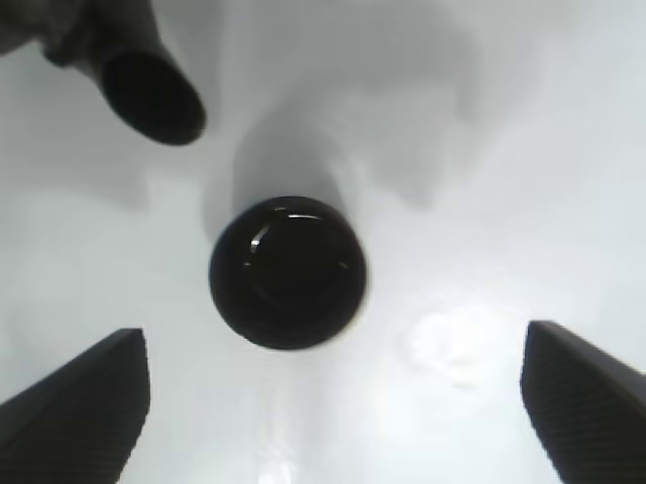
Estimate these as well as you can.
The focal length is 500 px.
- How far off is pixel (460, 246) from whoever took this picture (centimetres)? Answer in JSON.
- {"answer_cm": 21.2}
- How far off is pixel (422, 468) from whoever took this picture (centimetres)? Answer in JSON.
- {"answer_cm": 24.5}
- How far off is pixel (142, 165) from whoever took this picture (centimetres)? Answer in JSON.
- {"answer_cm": 19.1}
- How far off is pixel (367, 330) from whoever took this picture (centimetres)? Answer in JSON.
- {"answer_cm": 22.5}
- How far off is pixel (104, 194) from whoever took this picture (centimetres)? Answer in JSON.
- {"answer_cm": 19.3}
